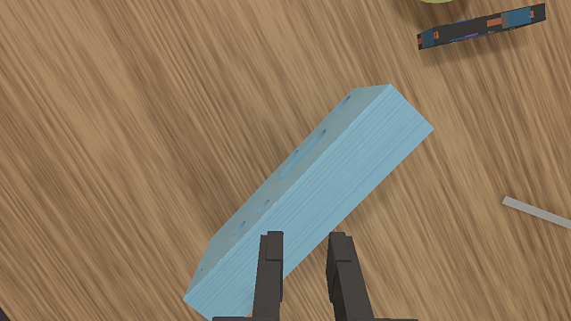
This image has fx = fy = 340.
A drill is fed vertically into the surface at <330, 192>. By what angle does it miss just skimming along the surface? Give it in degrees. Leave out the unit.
90

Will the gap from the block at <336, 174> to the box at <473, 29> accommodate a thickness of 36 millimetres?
yes

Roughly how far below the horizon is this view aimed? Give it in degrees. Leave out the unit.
79

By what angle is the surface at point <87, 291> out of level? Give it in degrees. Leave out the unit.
0

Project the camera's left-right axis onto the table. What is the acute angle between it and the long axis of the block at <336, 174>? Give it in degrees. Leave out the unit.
47

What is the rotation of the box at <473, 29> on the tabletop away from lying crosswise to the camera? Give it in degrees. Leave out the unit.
12

